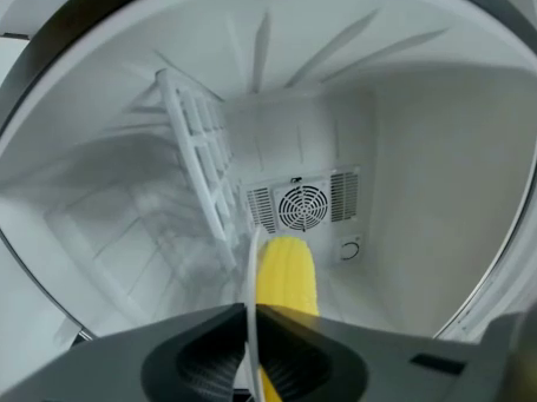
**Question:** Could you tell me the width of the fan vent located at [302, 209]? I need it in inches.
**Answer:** 3.1 inches

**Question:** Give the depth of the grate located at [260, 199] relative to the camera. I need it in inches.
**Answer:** 11.2 inches

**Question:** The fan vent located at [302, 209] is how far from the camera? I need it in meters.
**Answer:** 0.278 meters

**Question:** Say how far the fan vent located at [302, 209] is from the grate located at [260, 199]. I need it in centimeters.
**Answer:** 7.0 centimeters

